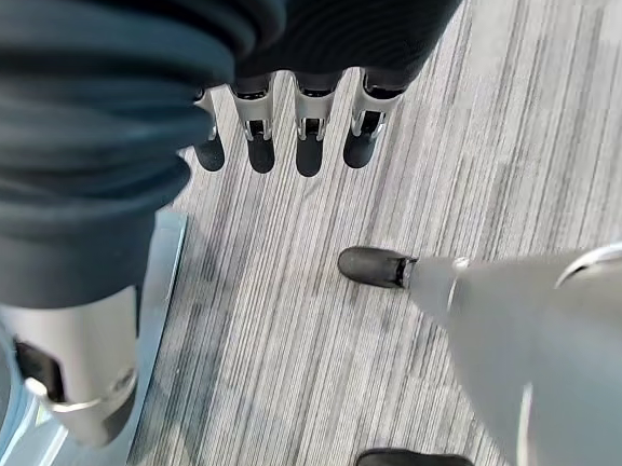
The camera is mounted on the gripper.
So how far is the surface at (x=543, y=197) from the surface at (x=620, y=90)? Report lengths in centimetres.
Answer:
The distance of the surface at (x=543, y=197) from the surface at (x=620, y=90) is about 22.0cm.
how far between the surface at (x=205, y=204) and the surface at (x=64, y=320)
Report lengths in centimetres.
Answer:
The direct distance between the surface at (x=205, y=204) and the surface at (x=64, y=320) works out to 63.0cm.
The surface at (x=620, y=90) and the surface at (x=64, y=320): which of them is farther from the lens?
Answer:
Of the surface at (x=620, y=90) and the surface at (x=64, y=320), the one sitting further away is the surface at (x=620, y=90).
In this picture, how far from the camera is the surface at (x=326, y=30)? Report lengths in centimetres.
Answer:
The distance between the lens and the surface at (x=326, y=30) is 7.8cm.
How far back from the lens is the surface at (x=260, y=397)? Report lengths in centimetres.
Answer:
Measured from the camera, the surface at (x=260, y=397) is 61.3cm away.
